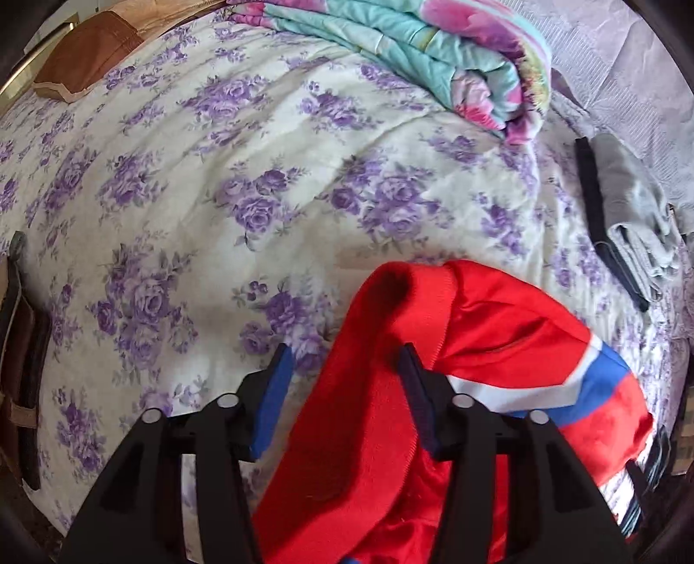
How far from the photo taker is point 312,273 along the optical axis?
134 millimetres

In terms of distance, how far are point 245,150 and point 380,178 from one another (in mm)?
88

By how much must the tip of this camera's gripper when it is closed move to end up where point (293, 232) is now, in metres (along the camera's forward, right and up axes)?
(0.007, -0.027, 0.063)

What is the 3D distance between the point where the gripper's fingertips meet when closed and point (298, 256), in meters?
0.06

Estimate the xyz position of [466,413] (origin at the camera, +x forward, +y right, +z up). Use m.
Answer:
(0.068, 0.037, -0.039)

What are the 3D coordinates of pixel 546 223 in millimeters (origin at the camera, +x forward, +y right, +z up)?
(200, 197, 60)

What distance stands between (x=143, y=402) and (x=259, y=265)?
9.7 centimetres

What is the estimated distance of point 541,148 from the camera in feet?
0.81

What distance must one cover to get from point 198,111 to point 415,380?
219 mm

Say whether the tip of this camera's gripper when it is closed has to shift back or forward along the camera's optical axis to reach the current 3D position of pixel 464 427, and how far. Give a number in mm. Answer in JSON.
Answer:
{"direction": "back", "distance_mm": 66}

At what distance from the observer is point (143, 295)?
0.11m

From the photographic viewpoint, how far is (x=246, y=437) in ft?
0.21

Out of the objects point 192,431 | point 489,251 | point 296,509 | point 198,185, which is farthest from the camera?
point 489,251

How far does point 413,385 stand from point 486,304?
75 mm

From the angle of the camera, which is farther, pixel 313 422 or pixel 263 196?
pixel 263 196

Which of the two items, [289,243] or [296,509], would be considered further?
[289,243]

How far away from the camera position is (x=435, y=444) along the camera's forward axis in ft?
0.21

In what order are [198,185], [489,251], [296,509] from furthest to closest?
[489,251], [198,185], [296,509]

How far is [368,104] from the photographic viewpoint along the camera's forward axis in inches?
7.08

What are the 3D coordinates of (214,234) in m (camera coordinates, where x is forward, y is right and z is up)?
(0.128, -0.069, 0.027)

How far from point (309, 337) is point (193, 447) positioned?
0.248 feet

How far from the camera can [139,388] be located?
0.10 meters

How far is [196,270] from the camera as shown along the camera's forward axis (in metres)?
0.12

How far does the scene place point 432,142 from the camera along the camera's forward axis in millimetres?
181

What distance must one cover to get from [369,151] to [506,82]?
0.16 m

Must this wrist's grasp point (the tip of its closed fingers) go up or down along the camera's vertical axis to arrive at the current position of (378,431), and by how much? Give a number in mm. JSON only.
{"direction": "down", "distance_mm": 25}

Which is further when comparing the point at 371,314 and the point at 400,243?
the point at 400,243
